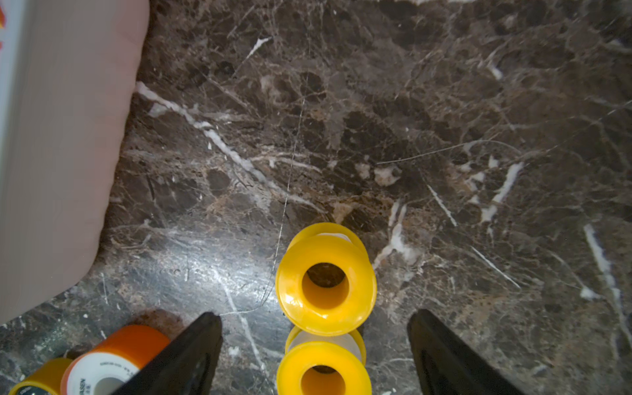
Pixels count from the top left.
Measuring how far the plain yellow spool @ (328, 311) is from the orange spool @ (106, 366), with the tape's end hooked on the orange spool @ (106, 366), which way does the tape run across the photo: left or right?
right
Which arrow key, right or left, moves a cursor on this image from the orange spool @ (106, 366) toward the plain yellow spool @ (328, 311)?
right
